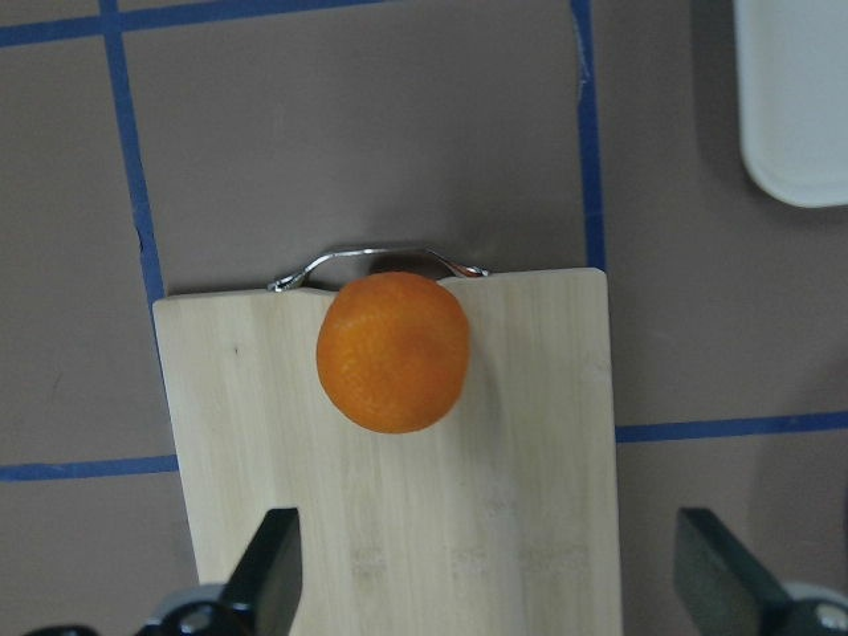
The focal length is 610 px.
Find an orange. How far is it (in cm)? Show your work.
Pixel: (392, 350)
Endpoints: (377, 431), (408, 274)
Size in pixels = sqrt((408 - 377)^2 + (431 - 274)^2) = 160 px
True size ≈ 6.9 cm
Depth = focal length * true size / size in pixels = 610 * 6.9 / 160 = 26.3 cm
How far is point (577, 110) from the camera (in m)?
0.27
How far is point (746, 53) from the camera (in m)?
0.25
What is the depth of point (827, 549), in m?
0.31
